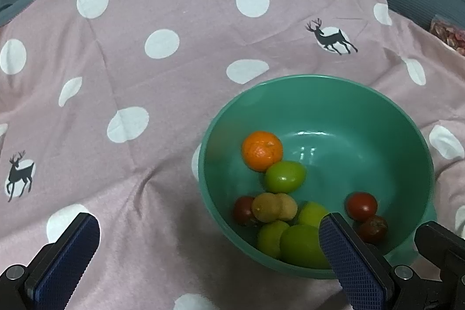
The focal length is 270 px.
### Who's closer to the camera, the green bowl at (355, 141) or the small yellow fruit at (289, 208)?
the small yellow fruit

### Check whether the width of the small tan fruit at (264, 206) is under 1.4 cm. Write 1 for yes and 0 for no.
0

